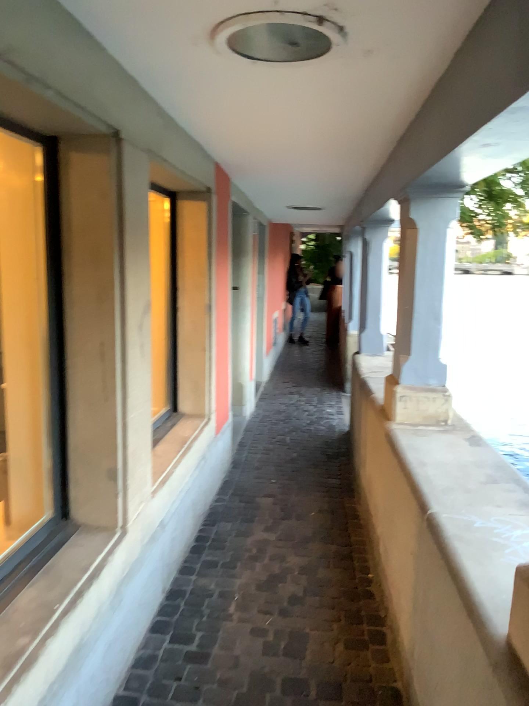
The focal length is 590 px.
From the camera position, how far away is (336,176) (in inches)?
163

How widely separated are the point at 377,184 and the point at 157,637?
3193mm

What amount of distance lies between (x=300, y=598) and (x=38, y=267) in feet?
5.75

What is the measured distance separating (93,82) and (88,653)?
167 centimetres

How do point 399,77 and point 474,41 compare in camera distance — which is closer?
point 474,41

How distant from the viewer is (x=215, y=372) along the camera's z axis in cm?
385

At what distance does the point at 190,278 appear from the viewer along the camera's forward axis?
141 inches

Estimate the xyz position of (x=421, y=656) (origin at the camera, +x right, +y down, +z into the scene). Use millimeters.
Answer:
(501, 984, 1854)

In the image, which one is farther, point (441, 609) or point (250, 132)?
point (250, 132)

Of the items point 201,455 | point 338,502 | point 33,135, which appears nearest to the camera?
point 33,135

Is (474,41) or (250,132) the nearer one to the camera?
(474,41)

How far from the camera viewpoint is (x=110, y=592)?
75.1 inches

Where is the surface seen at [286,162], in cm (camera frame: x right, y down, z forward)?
(14, -113, 364)

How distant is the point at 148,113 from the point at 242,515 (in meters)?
2.21

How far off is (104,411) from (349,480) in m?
2.38

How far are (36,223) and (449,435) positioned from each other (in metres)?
1.90

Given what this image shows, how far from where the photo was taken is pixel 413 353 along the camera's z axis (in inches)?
114

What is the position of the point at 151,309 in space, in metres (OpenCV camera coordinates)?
(-0.62, -0.20, 3.27)

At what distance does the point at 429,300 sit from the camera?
2.83 m

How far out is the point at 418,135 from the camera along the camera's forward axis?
7.52 ft

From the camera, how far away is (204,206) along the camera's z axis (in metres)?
3.62

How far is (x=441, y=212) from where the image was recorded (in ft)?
8.81

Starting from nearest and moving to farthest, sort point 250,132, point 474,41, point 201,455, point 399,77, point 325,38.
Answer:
point 474,41 < point 325,38 < point 399,77 < point 250,132 < point 201,455
